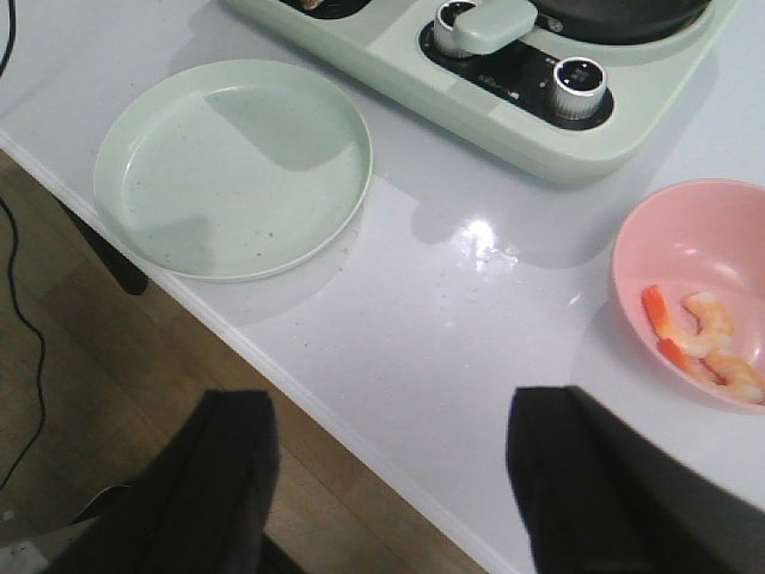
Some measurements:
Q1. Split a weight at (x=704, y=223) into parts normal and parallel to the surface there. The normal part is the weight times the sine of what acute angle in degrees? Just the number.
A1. 28

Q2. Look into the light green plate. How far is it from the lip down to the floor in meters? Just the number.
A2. 0.016

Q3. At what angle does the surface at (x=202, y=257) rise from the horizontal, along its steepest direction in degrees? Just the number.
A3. 2

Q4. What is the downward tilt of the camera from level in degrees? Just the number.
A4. 64

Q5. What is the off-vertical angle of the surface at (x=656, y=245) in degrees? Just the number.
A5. 30

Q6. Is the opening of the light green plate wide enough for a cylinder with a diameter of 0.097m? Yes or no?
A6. Yes

